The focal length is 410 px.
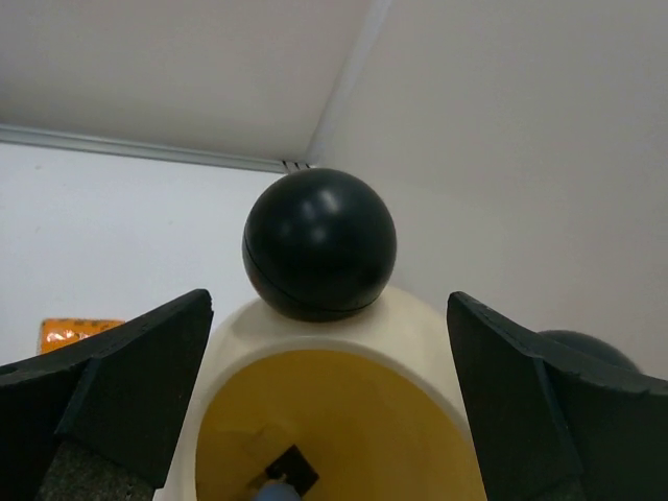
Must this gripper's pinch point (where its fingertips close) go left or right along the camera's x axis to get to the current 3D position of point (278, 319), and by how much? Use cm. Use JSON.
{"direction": "left", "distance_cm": 2.5}

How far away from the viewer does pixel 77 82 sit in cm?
66.4

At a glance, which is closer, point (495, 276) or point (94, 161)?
point (495, 276)

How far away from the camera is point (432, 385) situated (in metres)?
0.182

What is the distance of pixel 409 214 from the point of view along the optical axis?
2.204 ft

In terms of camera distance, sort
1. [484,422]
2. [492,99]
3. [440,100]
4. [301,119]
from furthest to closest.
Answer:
[301,119]
[440,100]
[492,99]
[484,422]

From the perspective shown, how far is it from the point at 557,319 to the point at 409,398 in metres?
0.338

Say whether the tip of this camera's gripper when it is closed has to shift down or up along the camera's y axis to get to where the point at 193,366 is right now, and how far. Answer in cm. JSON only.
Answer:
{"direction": "down", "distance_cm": 2.0}

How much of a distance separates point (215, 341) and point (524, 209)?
1.380ft

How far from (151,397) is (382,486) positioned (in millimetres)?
156

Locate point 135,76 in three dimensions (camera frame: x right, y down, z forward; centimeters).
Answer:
(-35.3, -29.0, 68.8)

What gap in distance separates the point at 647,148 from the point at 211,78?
669 mm

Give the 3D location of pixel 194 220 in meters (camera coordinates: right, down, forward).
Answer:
(-0.240, -0.043, 0.659)

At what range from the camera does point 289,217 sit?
17.0 cm

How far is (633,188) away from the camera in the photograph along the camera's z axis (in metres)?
0.396

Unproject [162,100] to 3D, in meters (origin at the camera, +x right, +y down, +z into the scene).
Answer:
(-0.327, -0.265, 0.735)

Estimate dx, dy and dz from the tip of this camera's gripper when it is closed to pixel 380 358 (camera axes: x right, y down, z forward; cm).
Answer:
(2.3, 3.1, 3.5)

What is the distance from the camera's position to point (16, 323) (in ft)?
1.459

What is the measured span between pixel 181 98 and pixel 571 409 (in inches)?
31.97

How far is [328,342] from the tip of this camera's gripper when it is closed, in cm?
4.2

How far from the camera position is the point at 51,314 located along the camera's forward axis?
46.7cm

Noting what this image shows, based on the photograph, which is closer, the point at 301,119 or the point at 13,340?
the point at 13,340

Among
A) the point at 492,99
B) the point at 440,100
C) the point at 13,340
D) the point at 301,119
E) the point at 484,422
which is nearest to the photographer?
the point at 484,422

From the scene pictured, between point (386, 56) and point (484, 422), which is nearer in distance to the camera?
point (484, 422)

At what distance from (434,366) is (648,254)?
1.039 feet

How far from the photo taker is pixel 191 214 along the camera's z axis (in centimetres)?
66.6

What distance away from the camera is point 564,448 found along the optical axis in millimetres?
70
